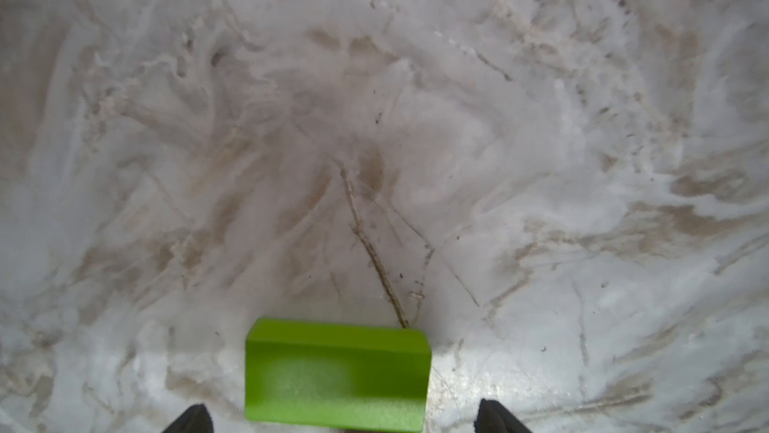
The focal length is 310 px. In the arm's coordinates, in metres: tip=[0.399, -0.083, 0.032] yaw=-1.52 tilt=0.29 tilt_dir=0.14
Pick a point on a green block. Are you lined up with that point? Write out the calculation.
Green block: at (336, 376)
Going straight down, the gripper lands at: (344, 404)
Offset right in the image ≈ -0.002 m
Offset up in the image ≈ 0.010 m
Image right, in the arm's axes = (cos(yaw), sin(yaw)) = (cos(-1.52), sin(-1.52)) = (0.051, -0.999)
Image up, in the arm's axes = (-sin(yaw), cos(yaw)) = (0.999, 0.051)
Move = offset right × image right + offset up × image up = -0.002 × (0.051, -0.999) + 0.010 × (0.999, 0.051) = (0.010, 0.003) m
New position = tip + move = (0.399, -0.083) + (0.010, 0.003) = (0.409, -0.080) m
Distance to move = √(0.010² + 0.003²) = 0.010 m
Lined up (within 0.02 m)? 0.010 < 0.02, so yes
